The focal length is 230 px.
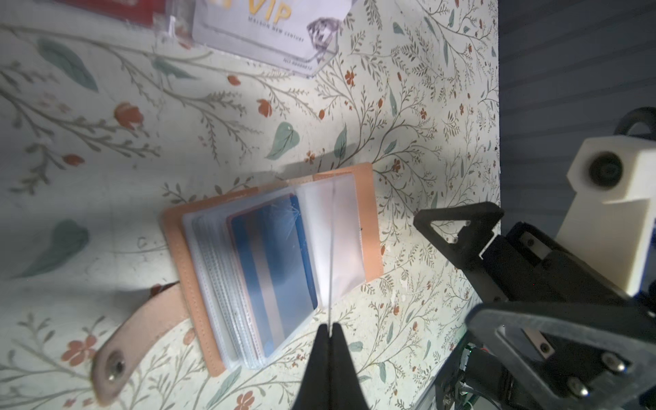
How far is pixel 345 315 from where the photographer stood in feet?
0.754

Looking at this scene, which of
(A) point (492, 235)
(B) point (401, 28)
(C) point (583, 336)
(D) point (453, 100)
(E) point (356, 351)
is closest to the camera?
(C) point (583, 336)

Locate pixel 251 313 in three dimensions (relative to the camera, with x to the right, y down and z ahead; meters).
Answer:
(-0.046, 0.060, 0.138)

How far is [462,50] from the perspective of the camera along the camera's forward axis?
378 mm

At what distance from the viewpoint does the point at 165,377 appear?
13.5 cm

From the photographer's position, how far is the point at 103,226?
4.51 inches

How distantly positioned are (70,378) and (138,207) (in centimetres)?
8.0

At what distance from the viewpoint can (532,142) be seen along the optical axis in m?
0.528

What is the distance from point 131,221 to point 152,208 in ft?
0.035

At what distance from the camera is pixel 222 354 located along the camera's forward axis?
5.55 inches

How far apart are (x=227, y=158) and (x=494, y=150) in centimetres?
56.0

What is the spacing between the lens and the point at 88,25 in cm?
10.8

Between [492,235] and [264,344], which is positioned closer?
[264,344]

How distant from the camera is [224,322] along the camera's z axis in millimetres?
134

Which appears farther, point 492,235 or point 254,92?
point 492,235

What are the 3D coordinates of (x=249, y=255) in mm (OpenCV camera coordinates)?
(-46, 28, 136)

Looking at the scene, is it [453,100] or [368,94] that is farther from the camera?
[453,100]

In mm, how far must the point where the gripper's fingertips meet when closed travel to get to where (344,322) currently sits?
147

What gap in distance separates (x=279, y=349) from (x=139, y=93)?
0.534 ft

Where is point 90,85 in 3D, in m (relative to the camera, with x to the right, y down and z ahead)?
(-0.113, -0.053, 0.110)

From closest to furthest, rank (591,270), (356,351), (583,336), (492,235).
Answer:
1. (583,336)
2. (591,270)
3. (492,235)
4. (356,351)

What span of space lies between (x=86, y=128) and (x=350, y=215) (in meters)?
0.162

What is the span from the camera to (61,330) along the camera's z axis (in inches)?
4.22

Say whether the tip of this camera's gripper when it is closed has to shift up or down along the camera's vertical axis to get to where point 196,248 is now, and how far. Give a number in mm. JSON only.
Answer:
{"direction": "up", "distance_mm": 29}

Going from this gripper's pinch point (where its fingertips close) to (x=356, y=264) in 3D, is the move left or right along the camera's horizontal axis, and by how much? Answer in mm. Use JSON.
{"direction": "right", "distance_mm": 25}

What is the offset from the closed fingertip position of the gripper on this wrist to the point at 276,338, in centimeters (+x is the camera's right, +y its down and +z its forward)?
(-3.3, 3.0, 5.6)

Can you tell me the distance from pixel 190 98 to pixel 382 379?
1.058 ft
